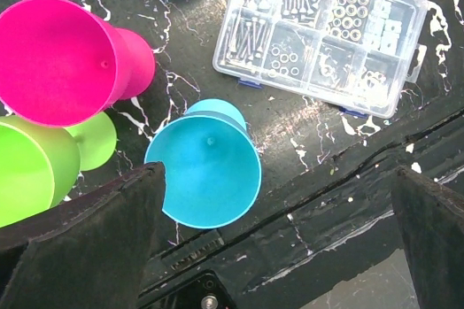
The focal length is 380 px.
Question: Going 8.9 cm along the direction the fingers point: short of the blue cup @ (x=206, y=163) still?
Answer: yep

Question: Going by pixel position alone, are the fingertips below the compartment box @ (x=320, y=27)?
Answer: yep

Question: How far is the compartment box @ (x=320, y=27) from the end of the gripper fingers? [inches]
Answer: about 10.9 in

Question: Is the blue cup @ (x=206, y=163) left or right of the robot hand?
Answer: left

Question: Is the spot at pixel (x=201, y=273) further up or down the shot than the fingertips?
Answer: down

